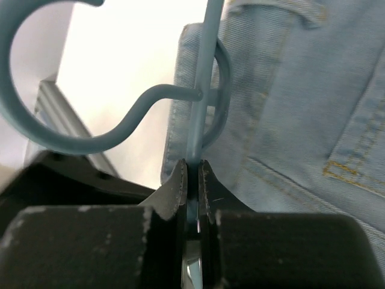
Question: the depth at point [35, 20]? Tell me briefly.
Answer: Depth: 40.7 cm.

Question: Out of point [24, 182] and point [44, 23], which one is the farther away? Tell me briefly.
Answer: Point [44, 23].

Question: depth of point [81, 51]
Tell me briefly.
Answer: Depth: 41.5 cm.

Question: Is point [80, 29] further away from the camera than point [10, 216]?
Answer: Yes.

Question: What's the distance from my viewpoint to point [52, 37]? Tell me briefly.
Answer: Maybe 43.8 cm.

